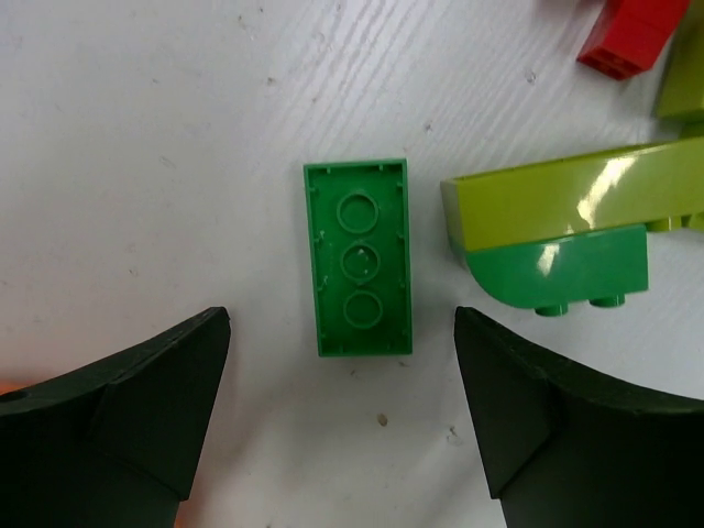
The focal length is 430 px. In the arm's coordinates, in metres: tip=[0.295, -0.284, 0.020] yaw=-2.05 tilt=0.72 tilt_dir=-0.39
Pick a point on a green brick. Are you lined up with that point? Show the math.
Green brick: at (358, 200)
Spot straight below the gripper: (338, 317)
Offset right in the image ≈ 0.008 m
Offset up in the image ≈ 0.039 m
Image right, in the arm's axes = (cos(yaw), sin(yaw)) = (cos(-2.05), sin(-2.05)) = (-0.461, -0.887)
Image up, in the arm's axes = (-sin(yaw), cos(yaw)) = (0.887, -0.461)
Move = offset right × image right + offset up × image up = 0.008 × (-0.461, -0.887) + 0.039 × (0.887, -0.461) = (0.031, -0.025) m
New position = tip + move = (0.295, -0.284) + (0.031, -0.025) = (0.326, -0.309) m
Distance to move = √(0.031² + (-0.025)²) = 0.040 m
Lined up (within 0.02 m)? 0.040 ≥ 0.02, so no
